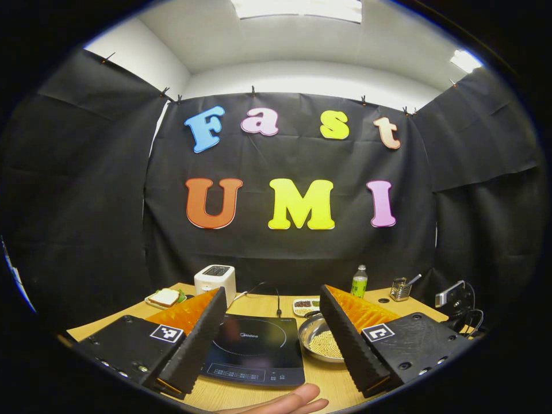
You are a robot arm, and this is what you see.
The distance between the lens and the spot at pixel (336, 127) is 37.7 inches.
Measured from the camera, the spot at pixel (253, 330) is 15.3 inches away.
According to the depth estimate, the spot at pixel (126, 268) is 25.0 inches from the camera.
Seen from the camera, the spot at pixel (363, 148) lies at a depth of 36.4 inches.
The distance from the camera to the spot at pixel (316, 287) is 32.3 inches.
